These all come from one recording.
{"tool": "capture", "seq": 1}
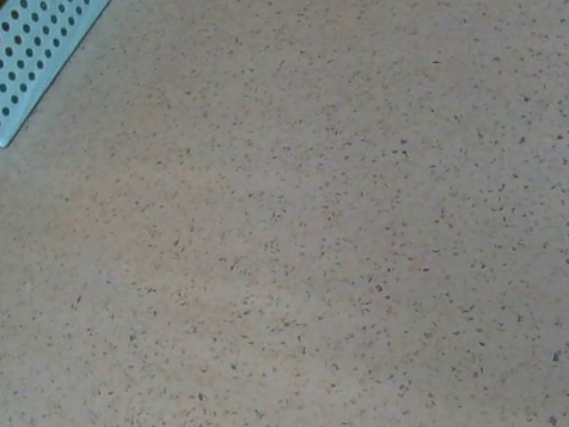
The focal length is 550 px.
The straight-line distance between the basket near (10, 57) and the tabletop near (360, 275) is 403 millimeters.
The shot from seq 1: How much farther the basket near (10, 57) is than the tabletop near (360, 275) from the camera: 197 millimeters.
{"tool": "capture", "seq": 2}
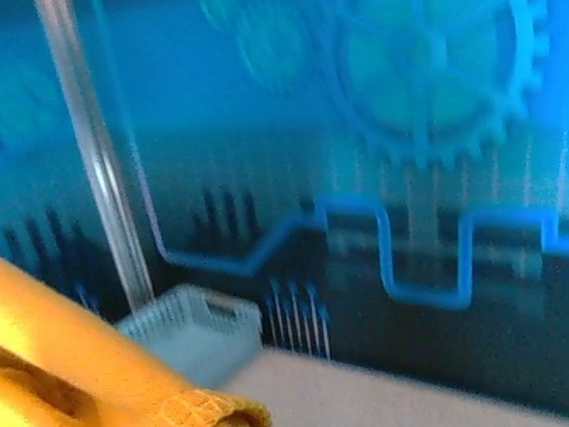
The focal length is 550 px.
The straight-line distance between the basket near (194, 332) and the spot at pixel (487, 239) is 592 millimeters.
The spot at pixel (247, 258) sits 965 millimeters from the camera.
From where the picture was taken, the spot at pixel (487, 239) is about 723 millimeters away.
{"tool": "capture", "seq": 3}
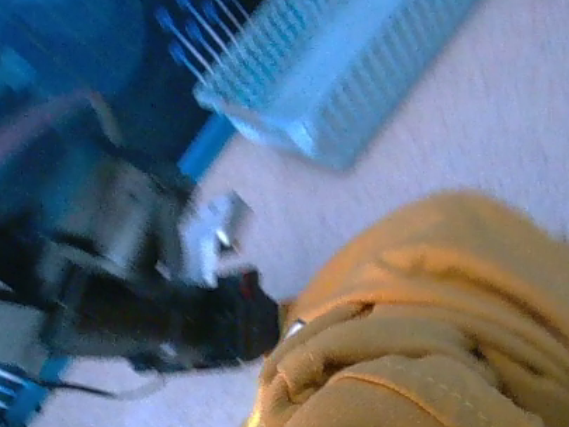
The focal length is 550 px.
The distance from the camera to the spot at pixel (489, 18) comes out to 551 millimeters.
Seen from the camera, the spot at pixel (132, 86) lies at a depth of 704 millimeters.
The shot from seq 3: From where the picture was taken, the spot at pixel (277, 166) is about 617 millimeters away.
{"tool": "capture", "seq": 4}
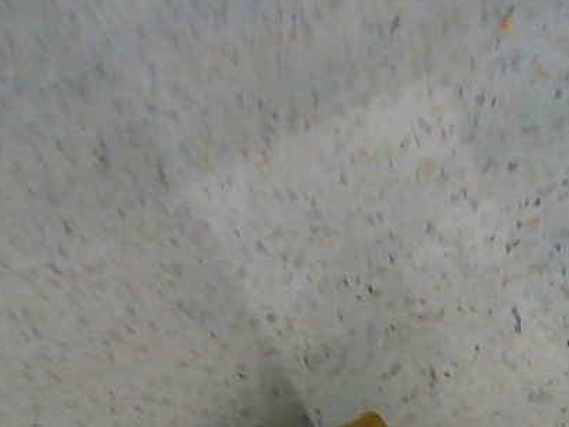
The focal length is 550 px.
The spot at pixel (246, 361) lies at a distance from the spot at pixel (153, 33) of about 121 millimeters.
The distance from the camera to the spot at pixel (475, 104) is 184 millimeters.
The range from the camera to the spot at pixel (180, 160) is 196 millimeters.
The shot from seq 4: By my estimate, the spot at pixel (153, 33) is 202 millimeters from the camera.
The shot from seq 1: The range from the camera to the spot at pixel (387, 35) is 426 millimeters.
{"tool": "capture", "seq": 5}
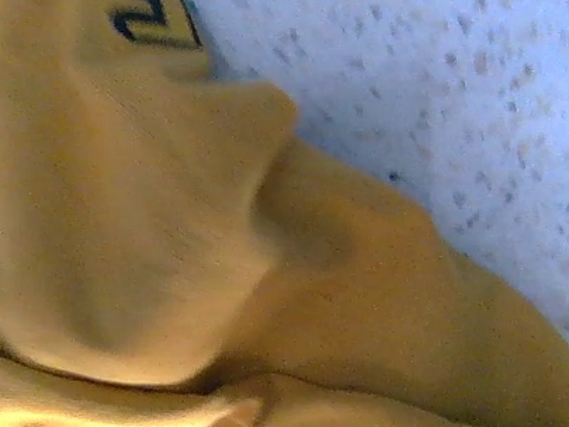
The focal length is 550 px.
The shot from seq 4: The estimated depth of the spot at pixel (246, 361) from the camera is 186 millimeters.
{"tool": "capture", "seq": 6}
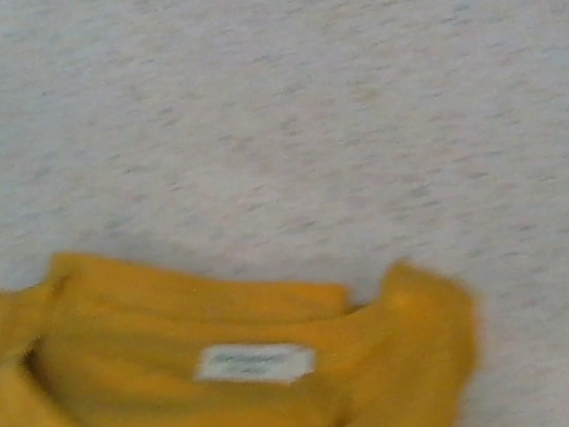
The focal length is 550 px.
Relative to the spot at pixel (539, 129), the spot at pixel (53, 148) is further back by 70 millimeters.
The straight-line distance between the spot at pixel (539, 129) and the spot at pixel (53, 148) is 272 millimeters.
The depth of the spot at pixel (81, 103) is 345 millimeters.
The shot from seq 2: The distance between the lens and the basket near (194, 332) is 1063 millimeters.
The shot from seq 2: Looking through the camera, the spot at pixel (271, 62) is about 796 millimeters away.
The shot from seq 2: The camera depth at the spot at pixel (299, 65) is 775 millimeters.
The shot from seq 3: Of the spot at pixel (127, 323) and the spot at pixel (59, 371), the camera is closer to the spot at pixel (127, 323).
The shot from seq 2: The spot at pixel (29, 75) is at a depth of 929 millimeters.
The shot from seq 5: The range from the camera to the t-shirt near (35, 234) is 102 millimeters.
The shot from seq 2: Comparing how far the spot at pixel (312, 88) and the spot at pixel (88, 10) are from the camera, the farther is the spot at pixel (88, 10).
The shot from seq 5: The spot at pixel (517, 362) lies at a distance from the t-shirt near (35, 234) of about 95 millimeters.
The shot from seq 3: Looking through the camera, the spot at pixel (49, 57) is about 638 millimeters away.
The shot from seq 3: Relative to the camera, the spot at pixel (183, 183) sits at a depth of 315 millimeters.
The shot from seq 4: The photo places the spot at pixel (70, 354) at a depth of 195 millimeters.
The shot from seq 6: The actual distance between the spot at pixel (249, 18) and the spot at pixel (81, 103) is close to 115 millimeters.
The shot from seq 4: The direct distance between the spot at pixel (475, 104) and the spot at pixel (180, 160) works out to 101 millimeters.
